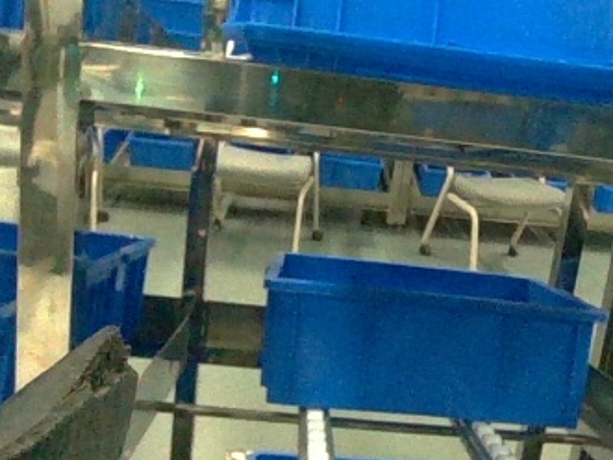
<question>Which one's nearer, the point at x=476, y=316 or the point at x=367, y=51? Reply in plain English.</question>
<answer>Closer: the point at x=367, y=51</answer>
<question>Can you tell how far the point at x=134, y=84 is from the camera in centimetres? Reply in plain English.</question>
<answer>I'd say 50.3 cm.</answer>
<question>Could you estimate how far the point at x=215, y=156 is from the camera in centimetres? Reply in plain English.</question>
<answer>Approximately 126.1 cm.</answer>
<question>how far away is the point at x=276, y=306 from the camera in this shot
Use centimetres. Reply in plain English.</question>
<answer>I'd say 100.8 cm.</answer>
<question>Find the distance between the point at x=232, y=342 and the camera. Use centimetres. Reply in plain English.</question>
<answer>Roughly 134.7 cm.</answer>
